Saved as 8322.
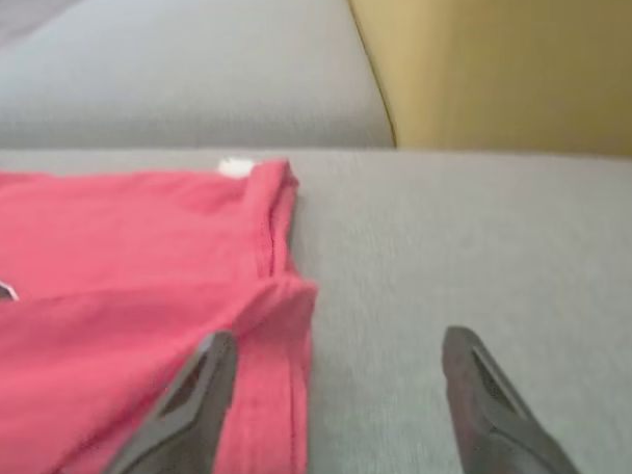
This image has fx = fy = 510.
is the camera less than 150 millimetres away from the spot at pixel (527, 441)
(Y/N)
Y
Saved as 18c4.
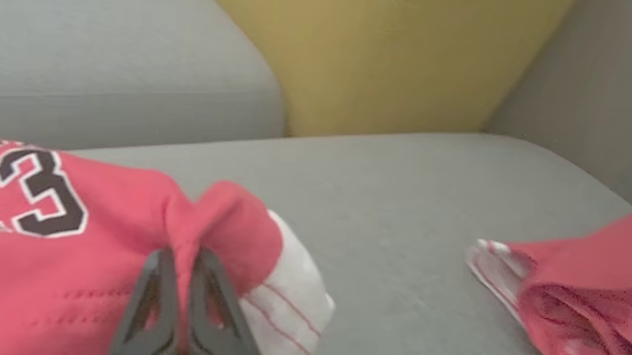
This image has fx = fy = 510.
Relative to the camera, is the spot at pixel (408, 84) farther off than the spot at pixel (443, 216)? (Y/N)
Y
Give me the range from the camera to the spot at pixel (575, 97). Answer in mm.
787 millimetres
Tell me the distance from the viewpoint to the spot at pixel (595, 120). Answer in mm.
771 millimetres
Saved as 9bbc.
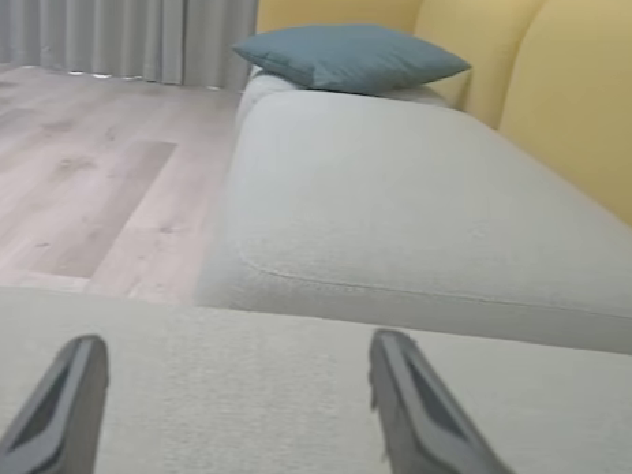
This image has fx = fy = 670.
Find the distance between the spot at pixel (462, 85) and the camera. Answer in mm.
1948 millimetres
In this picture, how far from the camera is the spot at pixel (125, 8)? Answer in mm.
3579 millimetres
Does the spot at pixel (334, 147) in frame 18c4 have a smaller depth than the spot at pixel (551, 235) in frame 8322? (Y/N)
N
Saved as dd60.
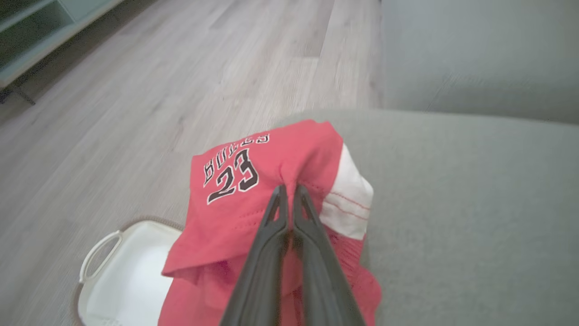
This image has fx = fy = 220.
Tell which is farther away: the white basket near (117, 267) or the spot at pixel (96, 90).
The spot at pixel (96, 90)
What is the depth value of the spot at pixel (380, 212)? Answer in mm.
208 millimetres
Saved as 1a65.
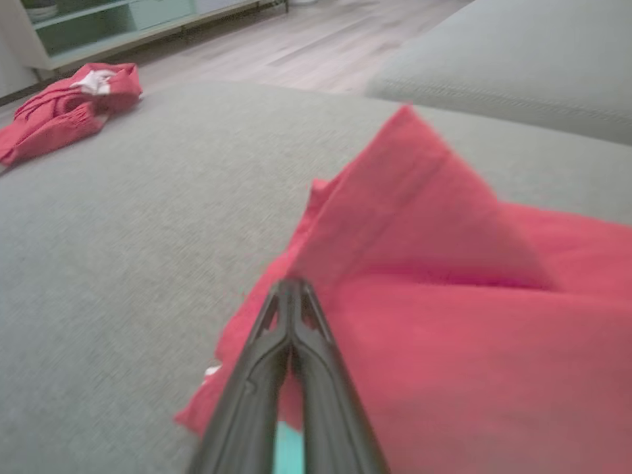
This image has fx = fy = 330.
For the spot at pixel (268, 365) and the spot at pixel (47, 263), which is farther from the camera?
The spot at pixel (47, 263)
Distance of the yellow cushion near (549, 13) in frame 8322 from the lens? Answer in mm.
473 millimetres
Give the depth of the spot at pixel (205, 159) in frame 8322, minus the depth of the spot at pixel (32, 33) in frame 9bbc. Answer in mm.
-3196 millimetres
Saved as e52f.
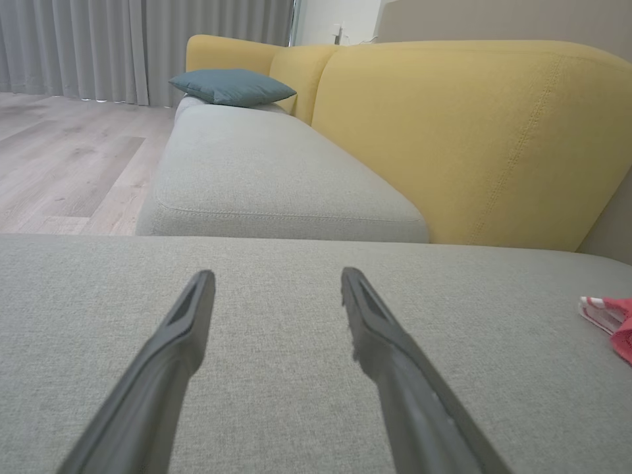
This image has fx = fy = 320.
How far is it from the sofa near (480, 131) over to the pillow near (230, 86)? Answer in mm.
1197 millimetres
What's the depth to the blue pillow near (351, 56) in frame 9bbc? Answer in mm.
1750 millimetres
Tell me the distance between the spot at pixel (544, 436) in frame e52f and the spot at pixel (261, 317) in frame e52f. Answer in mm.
203 millimetres
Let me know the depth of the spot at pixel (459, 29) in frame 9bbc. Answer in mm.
2100 millimetres
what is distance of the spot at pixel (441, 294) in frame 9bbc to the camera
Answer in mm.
675 millimetres
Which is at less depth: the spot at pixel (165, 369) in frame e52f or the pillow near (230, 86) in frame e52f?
The spot at pixel (165, 369) in frame e52f
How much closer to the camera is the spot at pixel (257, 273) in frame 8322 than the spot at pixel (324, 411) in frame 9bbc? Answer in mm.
123 millimetres
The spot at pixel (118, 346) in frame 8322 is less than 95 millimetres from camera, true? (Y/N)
N
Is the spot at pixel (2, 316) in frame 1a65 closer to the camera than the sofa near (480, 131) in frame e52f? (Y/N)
Y
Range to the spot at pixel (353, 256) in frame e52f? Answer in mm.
383 millimetres
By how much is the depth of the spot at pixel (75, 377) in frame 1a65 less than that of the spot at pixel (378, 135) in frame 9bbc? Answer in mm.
1057 millimetres
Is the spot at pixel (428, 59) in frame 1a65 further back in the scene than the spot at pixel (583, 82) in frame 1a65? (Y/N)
Y
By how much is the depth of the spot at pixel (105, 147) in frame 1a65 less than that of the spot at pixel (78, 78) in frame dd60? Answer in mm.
906 millimetres
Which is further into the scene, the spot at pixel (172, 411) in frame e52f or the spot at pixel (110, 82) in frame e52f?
The spot at pixel (110, 82) in frame e52f
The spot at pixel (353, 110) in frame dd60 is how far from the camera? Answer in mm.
313 millimetres
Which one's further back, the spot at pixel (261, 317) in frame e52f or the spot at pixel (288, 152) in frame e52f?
The spot at pixel (288, 152) in frame e52f
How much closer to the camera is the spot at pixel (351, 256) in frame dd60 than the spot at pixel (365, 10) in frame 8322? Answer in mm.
875 millimetres
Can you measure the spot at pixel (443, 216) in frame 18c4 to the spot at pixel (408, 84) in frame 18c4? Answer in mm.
258 millimetres
